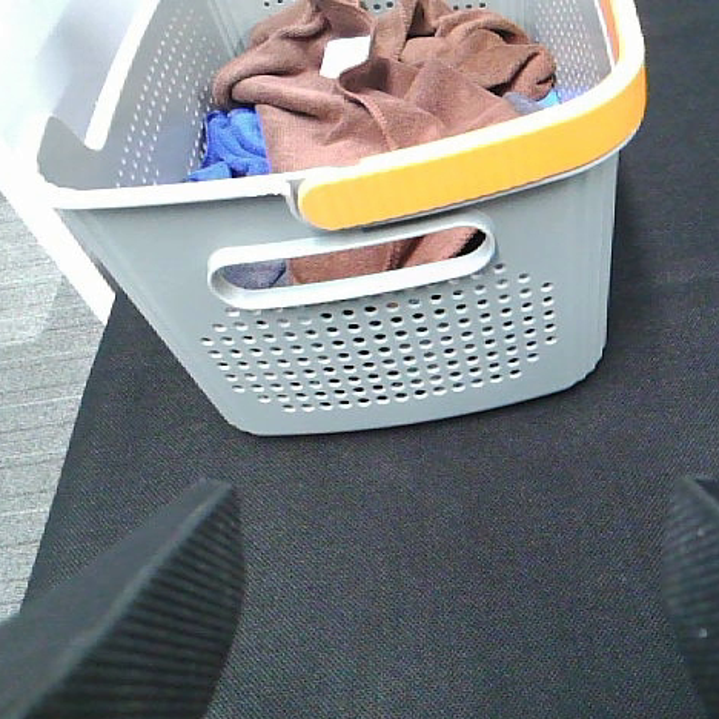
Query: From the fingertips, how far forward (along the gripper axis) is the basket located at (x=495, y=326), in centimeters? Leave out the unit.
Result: 24.1
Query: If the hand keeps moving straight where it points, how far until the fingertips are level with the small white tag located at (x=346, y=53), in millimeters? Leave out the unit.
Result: 420
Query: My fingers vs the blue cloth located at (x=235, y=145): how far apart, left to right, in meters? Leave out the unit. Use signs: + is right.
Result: -0.134
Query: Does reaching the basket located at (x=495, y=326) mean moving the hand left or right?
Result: right
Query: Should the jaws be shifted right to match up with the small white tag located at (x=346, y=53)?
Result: no
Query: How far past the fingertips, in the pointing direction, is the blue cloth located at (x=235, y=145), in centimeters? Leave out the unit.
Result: 40.9
